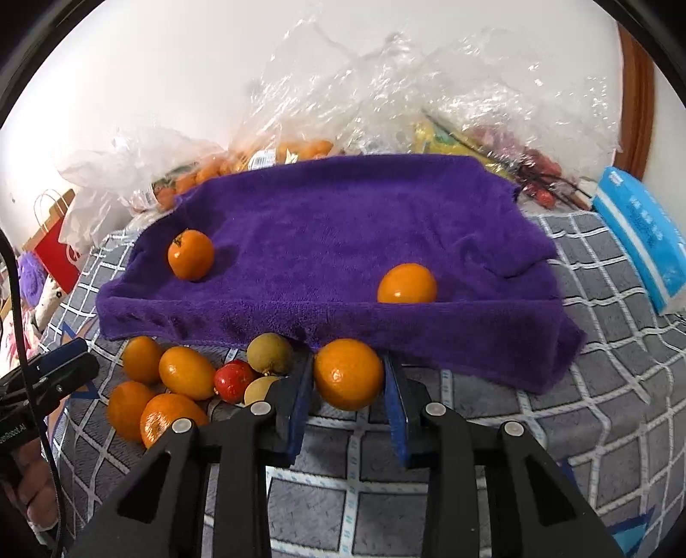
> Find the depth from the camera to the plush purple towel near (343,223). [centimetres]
22.8
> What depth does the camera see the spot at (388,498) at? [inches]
3.5
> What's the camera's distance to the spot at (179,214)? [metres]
0.224
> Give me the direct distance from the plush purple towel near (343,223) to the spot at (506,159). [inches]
8.0
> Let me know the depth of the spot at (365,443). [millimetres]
107
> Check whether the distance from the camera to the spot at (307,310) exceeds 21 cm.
no
